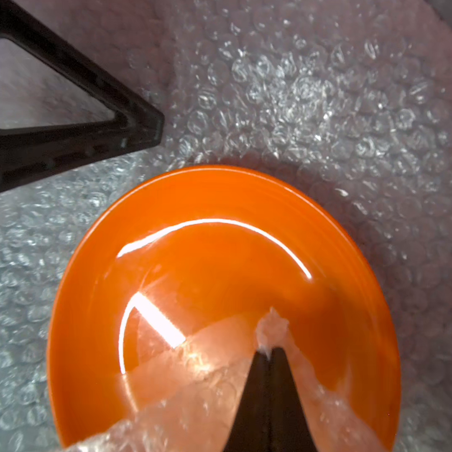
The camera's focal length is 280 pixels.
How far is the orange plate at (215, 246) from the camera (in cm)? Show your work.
Physical size ≈ 14.9 cm
Opposite edges: (55, 305), (387, 308)
Size in the image = √((387 - 55)² + (308 - 305)²) = 332 px
Depth = focal length × physical size / size in the image = 280 × 14.9 / 332 = 12.6 cm
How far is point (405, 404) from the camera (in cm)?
11.8
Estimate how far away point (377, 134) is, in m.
0.131
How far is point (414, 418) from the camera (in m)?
0.117
